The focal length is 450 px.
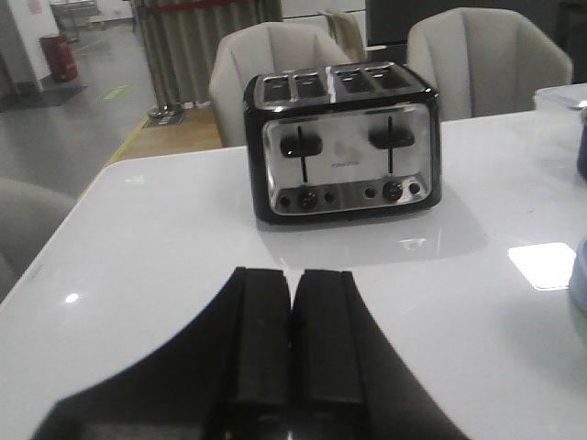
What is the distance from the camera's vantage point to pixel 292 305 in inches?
4.06

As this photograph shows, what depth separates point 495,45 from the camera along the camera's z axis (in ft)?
4.45

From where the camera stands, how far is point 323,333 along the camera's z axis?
8.8cm

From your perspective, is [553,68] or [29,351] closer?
[29,351]

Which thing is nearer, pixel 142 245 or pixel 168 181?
pixel 142 245

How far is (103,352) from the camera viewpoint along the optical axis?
1.511ft

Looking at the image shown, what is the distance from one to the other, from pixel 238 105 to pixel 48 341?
103.4cm

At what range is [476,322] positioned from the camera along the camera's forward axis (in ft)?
1.45

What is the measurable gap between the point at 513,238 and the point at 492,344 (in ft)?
0.62

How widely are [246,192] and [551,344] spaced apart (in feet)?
1.59

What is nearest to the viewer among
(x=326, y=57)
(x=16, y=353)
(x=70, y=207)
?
(x=16, y=353)

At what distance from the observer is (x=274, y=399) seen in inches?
2.86

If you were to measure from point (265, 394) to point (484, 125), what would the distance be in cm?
94.5

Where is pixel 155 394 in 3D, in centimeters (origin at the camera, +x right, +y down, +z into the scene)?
(-2.0, 2.8, 6.5)

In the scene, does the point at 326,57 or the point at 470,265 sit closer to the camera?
the point at 470,265

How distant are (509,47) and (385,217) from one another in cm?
99.8

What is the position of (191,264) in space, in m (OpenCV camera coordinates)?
(-0.133, 0.084, 0.582)

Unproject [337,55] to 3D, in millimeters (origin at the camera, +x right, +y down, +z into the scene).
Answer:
(142, -468, 1465)

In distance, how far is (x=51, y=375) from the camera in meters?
0.44

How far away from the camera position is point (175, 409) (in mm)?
62

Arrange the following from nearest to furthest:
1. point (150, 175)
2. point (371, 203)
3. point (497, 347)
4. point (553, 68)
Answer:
point (497, 347) < point (371, 203) < point (150, 175) < point (553, 68)

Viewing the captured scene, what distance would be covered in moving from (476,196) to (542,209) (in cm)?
8.6

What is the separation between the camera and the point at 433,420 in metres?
0.07
